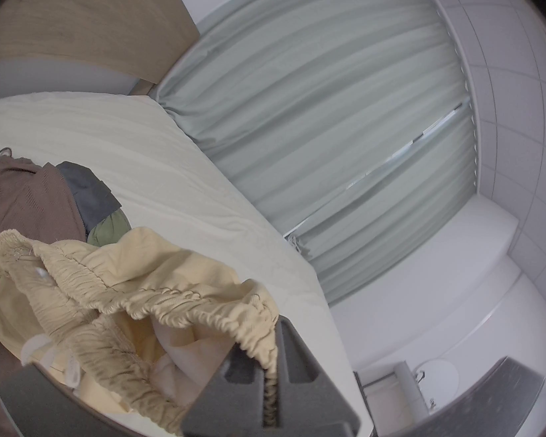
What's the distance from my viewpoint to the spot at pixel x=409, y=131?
111.7 centimetres
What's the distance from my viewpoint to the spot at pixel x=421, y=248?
176.5 centimetres
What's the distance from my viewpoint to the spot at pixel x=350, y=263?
170.9 centimetres
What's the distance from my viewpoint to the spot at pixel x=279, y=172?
119.0 centimetres
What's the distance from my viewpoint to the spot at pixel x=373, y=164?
123.0 centimetres
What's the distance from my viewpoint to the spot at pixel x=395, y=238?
162.3 centimetres
